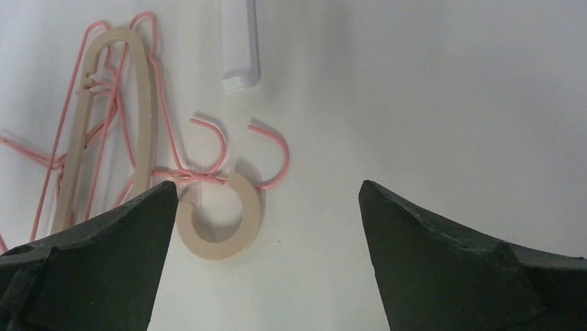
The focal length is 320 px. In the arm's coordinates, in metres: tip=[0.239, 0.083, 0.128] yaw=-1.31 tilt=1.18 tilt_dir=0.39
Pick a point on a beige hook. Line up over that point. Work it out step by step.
Beige hook: at (251, 214)
Going straight down, the gripper lands at: (316, 210)
Offset right in the image ≈ -0.055 m
Offset up in the image ≈ -0.003 m
Image right, in the arm's axes = (cos(yaw), sin(yaw)) = (cos(-1.31), sin(-1.31)) = (0.258, -0.966)
Image up, in the arm's axes = (-sin(yaw), cos(yaw)) = (0.966, 0.258)
Move = offset right * image right + offset up * image up = -0.055 * (0.258, -0.966) + (-0.003) * (0.966, 0.258) = (-0.017, 0.052) m
Goal = tip + move = (0.239, 0.083) + (-0.017, 0.052) = (0.222, 0.135) m
Distance to move = sqrt((-0.017)^2 + 0.052^2) = 0.055 m
Lined up before moving (within 0.02 m)? 0.055 >= 0.02, so no
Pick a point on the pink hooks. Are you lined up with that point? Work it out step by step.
Pink hooks: at (286, 153)
Going straight down, the gripper lands at: (316, 210)
Offset right in the image ≈ -0.025 m
Offset up in the image ≈ 0.050 m
Image right, in the arm's axes = (cos(yaw), sin(yaw)) = (cos(-1.31), sin(-1.31)) = (0.258, -0.966)
Image up, in the arm's axes = (-sin(yaw), cos(yaw)) = (0.966, 0.258)
Move = offset right * image right + offset up * image up = -0.025 * (0.258, -0.966) + 0.050 * (0.966, 0.258) = (0.042, 0.037) m
Goal = tip + move = (0.239, 0.083) + (0.042, 0.037) = (0.281, 0.120) m
Distance to move = sqrt(0.042^2 + 0.037^2) = 0.056 m
Lined up (within 0.02 m)? 0.056 >= 0.02, so no
